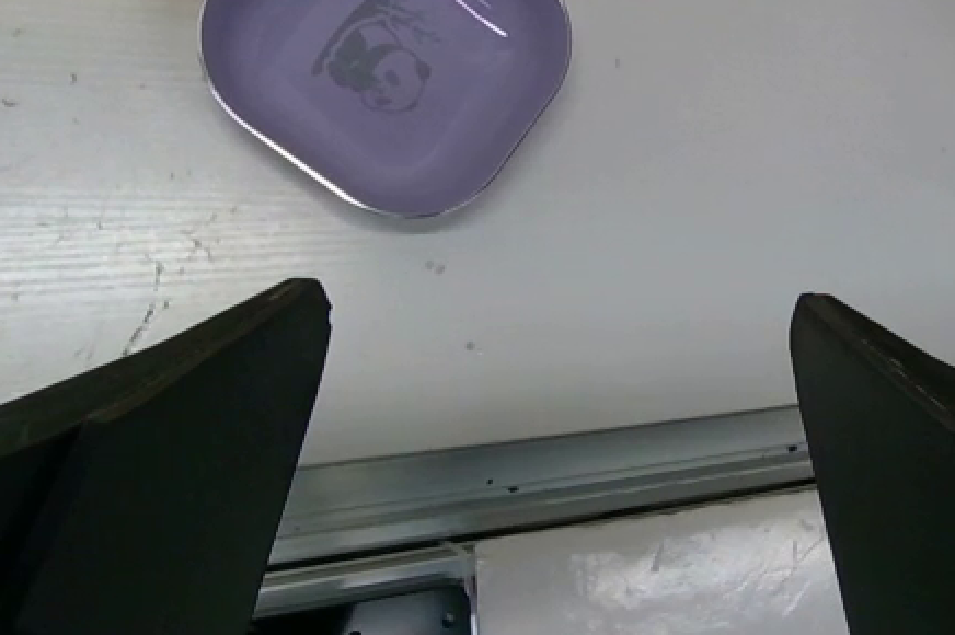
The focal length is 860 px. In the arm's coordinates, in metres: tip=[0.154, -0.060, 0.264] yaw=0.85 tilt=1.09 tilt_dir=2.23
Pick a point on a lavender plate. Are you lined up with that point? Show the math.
Lavender plate: pixel (386, 36)
Where the gripper would land, going straight down: (381, 336)
Offset right in the image ≈ -0.004 m
Offset up in the image ≈ 0.140 m
Image right, in the arm's axes = (cos(yaw), sin(yaw)) = (cos(0.85), sin(0.85)) = (0.660, 0.751)
Image up, in the arm's axes = (-sin(yaw), cos(yaw)) = (-0.751, 0.660)
Move = offset right × image right + offset up × image up = -0.004 × (0.660, 0.751) + 0.140 × (-0.751, 0.660) = (-0.108, 0.089) m
Goal = tip + move = (0.154, -0.060) + (-0.108, 0.089) = (0.046, 0.029) m
Distance to move = √((-0.108)² + 0.089²) = 0.140 m
Lined up (within 0.02 m)? 0.140 ≥ 0.02, so no
